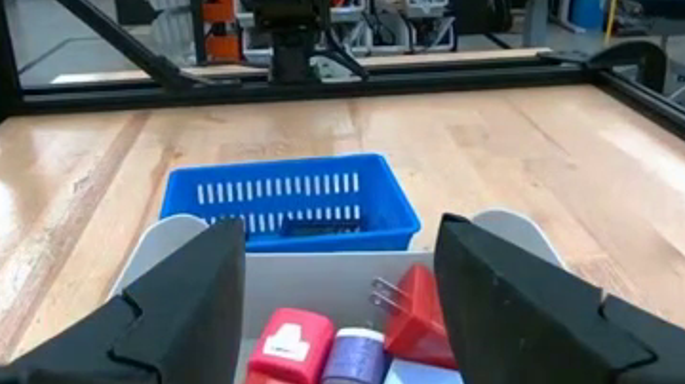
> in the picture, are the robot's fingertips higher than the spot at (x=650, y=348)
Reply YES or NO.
YES.
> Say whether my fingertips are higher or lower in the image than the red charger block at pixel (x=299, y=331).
In the image, the fingertips appear higher than the red charger block at pixel (x=299, y=331).
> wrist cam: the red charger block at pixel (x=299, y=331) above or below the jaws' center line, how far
Approximately 5 inches down.
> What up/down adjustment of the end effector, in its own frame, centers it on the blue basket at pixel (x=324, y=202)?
You'd move 6 inches down.
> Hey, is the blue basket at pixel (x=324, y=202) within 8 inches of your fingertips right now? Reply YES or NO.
NO
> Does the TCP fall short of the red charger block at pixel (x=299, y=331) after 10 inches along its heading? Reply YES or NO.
NO
